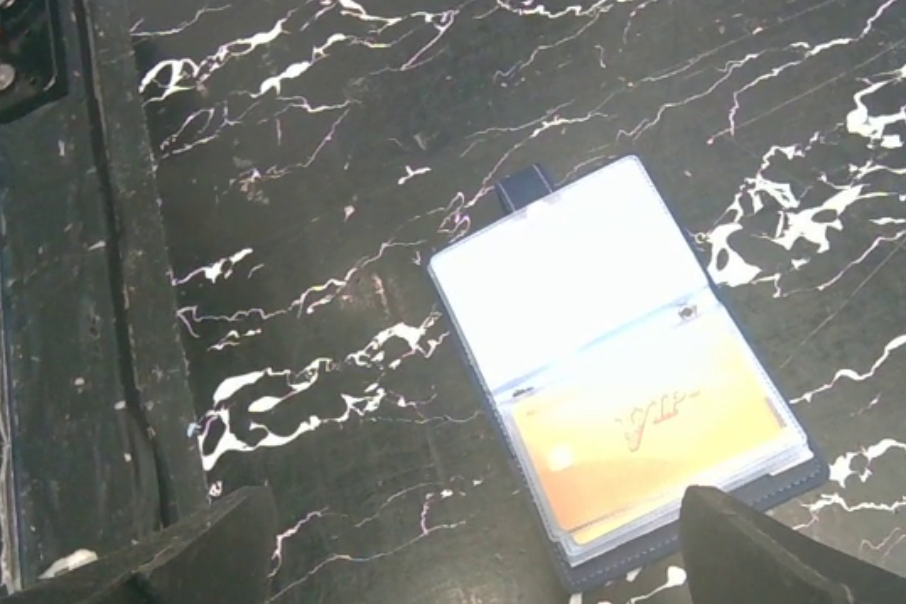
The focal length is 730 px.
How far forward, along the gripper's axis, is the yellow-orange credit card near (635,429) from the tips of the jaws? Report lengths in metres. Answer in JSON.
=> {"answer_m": 0.085}
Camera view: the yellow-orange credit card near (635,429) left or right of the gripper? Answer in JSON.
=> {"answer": "right"}
